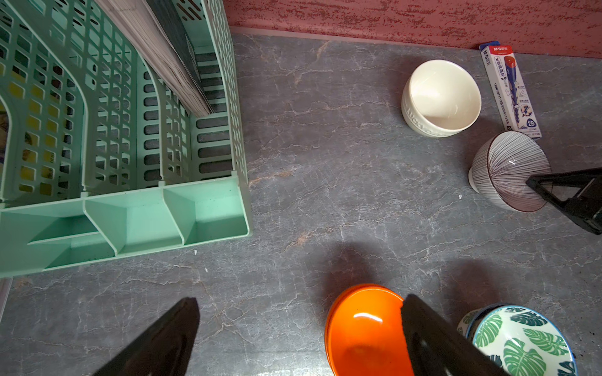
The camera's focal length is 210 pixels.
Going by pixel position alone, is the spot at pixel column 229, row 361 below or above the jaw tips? below
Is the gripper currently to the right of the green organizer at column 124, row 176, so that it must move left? yep
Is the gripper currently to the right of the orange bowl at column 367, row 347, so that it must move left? nope
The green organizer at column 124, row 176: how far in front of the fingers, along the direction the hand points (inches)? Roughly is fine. approx. 8 inches
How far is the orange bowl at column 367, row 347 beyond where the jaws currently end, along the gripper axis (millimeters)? approx. 93 millimeters
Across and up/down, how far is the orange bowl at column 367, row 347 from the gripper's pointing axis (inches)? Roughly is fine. 3 inches right; 8 inches down
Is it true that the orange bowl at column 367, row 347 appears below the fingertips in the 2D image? yep
